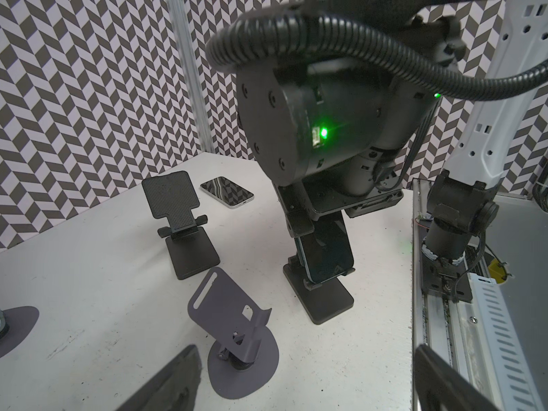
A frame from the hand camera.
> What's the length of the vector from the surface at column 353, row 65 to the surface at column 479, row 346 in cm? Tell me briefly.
Close to 35.3 centimeters.
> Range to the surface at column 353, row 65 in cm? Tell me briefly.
10.0 centimeters.
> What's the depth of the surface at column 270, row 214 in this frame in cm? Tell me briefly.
Around 51.8 centimeters.
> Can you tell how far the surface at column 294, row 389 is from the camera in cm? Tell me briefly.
Roughly 24.6 centimeters from the viewpoint.
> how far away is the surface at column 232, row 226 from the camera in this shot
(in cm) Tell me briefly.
Looks like 48.9 centimeters.
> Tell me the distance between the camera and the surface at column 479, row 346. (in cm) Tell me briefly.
Maybe 25.7 centimeters.
